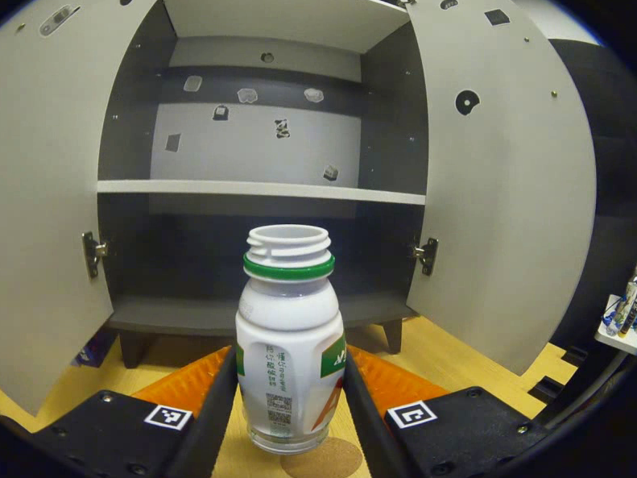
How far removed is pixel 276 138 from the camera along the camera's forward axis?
0.525 m

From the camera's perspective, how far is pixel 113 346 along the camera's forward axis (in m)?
0.315

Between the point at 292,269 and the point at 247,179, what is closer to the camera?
the point at 292,269

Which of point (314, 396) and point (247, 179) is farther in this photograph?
point (247, 179)

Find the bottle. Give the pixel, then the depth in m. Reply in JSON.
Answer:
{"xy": [288, 351], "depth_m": 0.089}

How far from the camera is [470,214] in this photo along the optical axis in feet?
0.924

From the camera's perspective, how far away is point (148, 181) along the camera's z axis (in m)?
0.237

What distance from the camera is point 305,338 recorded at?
9.0 centimetres

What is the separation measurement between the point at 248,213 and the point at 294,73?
396 mm

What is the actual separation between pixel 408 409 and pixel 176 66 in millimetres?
711

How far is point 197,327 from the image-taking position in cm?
27.7

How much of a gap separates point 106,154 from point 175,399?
1.095ft

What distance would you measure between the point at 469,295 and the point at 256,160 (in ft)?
1.619

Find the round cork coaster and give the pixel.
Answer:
(325, 460)

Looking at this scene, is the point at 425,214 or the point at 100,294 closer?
the point at 100,294

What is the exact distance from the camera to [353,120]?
1.864 ft

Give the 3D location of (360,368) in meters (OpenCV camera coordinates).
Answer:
(0.023, 0.074, 0.114)

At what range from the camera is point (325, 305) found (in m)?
0.096

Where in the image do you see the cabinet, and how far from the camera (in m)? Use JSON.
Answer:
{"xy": [266, 174], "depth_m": 0.543}

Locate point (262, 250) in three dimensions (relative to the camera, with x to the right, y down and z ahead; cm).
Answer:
(-1.9, 0.5, 8.9)
